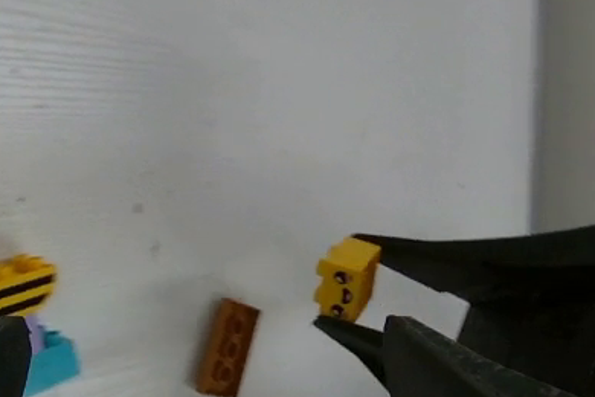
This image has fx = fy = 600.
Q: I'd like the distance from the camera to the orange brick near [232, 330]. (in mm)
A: Its depth is about 394 mm.
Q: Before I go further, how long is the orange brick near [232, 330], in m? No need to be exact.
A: close to 0.06 m
